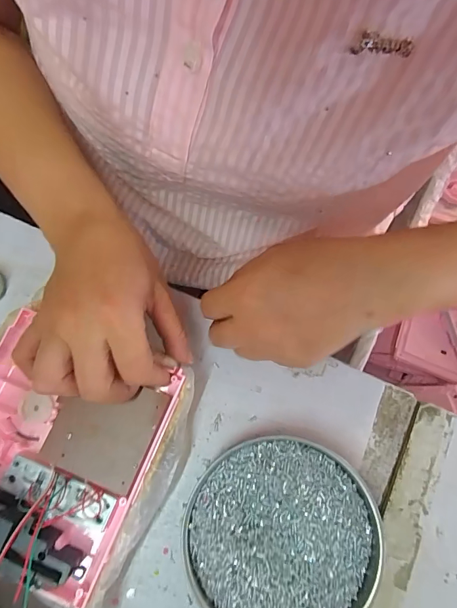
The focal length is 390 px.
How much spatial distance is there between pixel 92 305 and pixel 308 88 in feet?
0.54

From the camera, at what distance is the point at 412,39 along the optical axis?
0.596 ft

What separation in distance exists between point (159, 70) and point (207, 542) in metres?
0.30

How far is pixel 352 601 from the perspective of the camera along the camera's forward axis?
257 millimetres

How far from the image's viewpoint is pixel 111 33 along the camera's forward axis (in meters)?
0.21

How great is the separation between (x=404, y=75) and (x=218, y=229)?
18.7 cm

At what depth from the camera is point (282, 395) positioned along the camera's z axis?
0.31 m

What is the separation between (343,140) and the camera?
0.22 metres

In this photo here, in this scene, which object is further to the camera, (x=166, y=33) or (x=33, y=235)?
(x=33, y=235)

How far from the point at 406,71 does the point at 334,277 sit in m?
0.10

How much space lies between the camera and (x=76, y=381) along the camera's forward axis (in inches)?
9.31

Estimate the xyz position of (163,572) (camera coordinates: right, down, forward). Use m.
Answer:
(-0.048, 0.199, 0.273)

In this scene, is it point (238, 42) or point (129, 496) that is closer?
point (238, 42)

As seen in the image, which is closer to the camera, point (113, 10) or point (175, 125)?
point (113, 10)

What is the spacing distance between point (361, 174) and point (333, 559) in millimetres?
258

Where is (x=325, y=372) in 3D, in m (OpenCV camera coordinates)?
(0.079, 0.057, 0.316)

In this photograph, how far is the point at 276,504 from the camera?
275mm

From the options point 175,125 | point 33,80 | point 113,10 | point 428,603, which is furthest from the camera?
point 33,80

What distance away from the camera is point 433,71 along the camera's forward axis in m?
0.19

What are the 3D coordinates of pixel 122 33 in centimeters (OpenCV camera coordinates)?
(-5.5, -14.0, 20.5)

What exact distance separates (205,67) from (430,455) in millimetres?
303

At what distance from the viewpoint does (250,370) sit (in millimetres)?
313

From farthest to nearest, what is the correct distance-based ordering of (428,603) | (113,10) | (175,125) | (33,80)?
1. (33,80)
2. (428,603)
3. (175,125)
4. (113,10)
